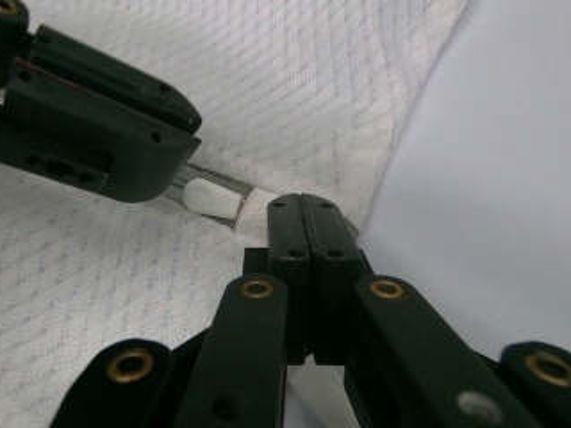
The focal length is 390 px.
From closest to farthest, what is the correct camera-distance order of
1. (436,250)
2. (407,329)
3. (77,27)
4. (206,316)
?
(407,329), (206,316), (436,250), (77,27)

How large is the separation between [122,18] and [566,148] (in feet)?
0.601

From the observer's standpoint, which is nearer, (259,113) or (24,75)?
(24,75)

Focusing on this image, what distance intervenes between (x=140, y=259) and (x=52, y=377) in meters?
0.041

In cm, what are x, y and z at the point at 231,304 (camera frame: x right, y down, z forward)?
(-1.0, 1.6, 6.7)

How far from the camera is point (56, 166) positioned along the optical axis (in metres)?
0.075

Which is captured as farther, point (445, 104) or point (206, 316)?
point (445, 104)

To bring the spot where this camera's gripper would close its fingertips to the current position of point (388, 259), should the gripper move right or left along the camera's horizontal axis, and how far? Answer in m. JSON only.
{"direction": "right", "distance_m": 0.028}

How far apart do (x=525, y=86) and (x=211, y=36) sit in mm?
123

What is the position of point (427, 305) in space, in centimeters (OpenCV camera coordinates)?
(2.4, 1.6, 6.7)

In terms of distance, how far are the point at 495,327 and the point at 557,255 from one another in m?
0.030

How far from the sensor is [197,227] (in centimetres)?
12.2

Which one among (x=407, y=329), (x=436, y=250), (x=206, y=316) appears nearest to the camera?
(x=407, y=329)

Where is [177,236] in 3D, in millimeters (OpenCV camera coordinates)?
(-34, 7, 122)

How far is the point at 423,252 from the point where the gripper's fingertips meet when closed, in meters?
0.040

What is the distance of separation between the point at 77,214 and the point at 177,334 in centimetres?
6.3

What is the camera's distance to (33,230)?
0.126 m

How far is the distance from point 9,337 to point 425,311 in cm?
11.8

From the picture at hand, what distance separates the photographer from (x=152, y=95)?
89 millimetres

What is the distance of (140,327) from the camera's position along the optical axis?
98 mm

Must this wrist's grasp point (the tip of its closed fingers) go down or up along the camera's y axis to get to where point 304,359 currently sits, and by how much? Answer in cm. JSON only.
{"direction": "down", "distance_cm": 2.4}

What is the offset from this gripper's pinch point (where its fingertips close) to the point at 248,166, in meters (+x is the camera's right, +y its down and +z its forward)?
(-0.015, -0.022, 0.016)

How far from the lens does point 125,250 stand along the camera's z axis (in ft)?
0.396

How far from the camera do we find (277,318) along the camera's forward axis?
0.206 ft

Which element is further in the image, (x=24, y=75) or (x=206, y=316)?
(x=206, y=316)

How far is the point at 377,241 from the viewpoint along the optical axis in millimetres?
121

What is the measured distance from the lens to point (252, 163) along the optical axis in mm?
130
